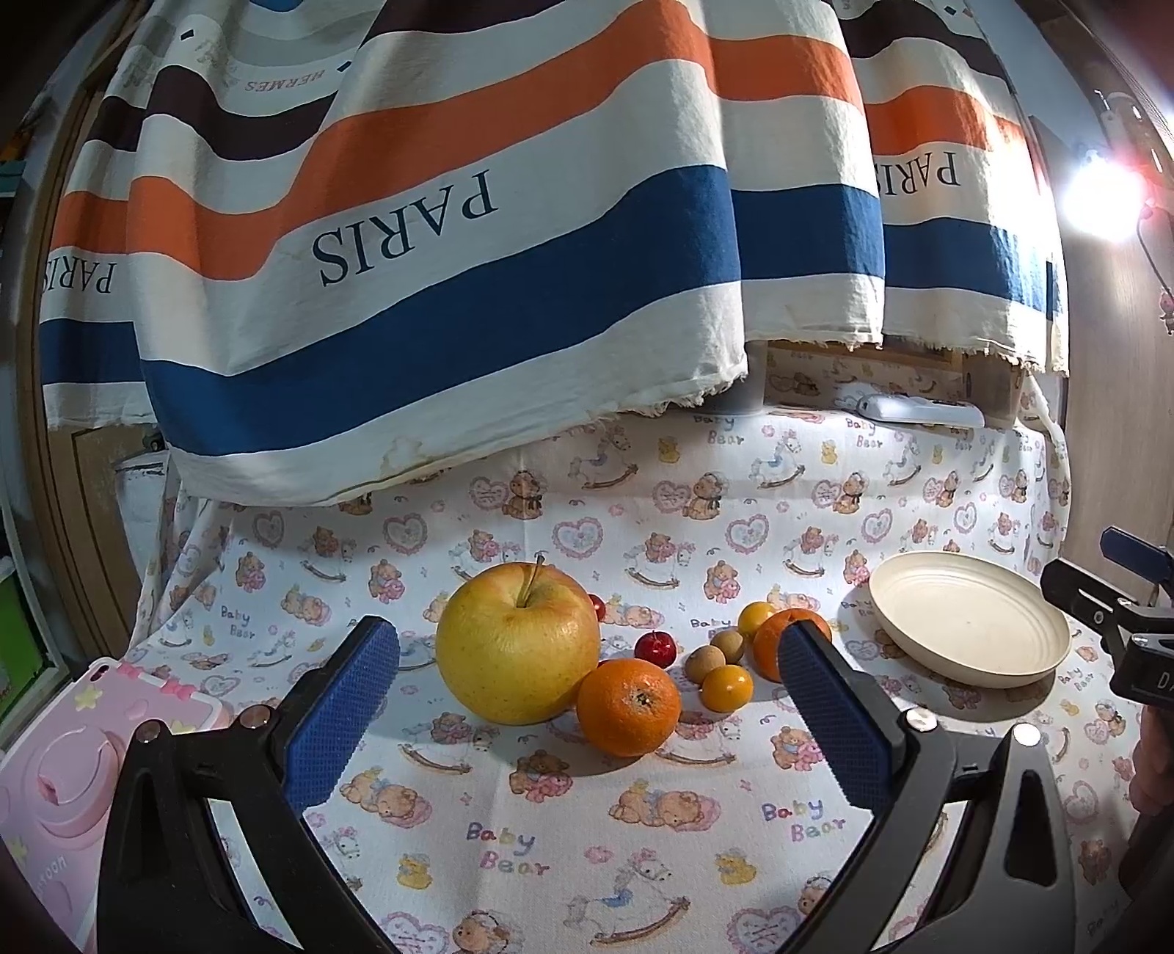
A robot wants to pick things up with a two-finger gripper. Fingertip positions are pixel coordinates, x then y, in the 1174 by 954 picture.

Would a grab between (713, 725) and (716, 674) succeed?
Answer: No

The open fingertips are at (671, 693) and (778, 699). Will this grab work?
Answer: Yes

